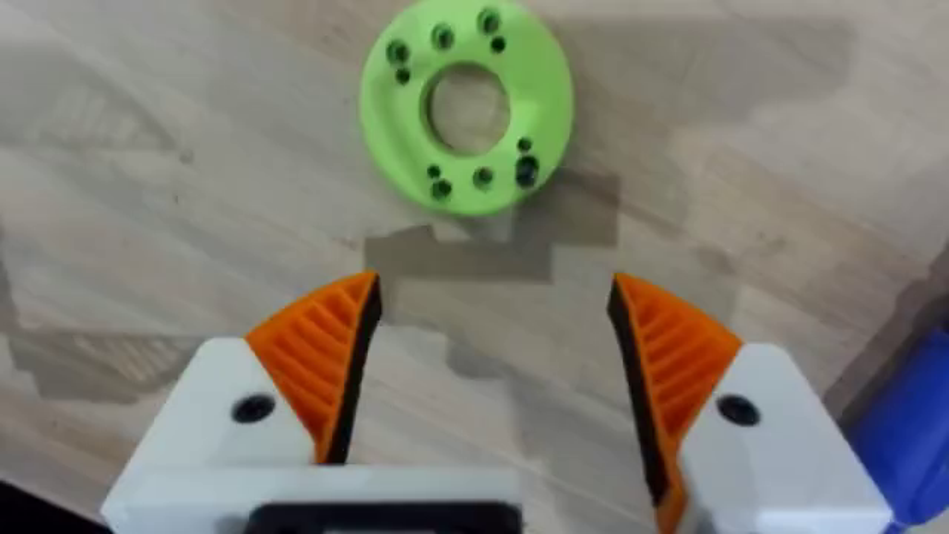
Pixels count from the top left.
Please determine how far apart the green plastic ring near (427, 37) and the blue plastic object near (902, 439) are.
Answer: About 28.4 cm.
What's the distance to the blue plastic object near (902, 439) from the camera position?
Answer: I'd estimate 25.7 cm.
